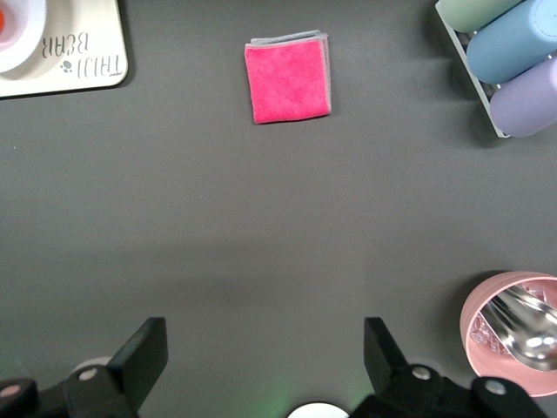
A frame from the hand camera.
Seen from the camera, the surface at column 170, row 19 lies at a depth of 52 centimeters.
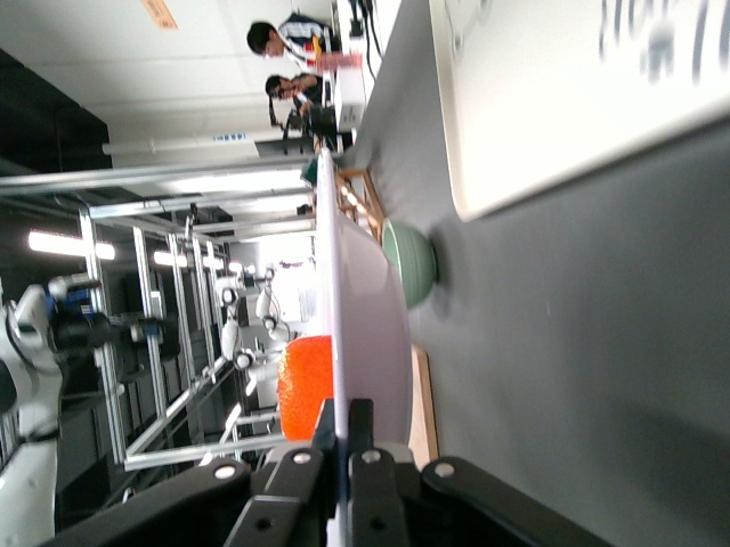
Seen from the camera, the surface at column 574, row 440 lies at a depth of 30 centimeters.
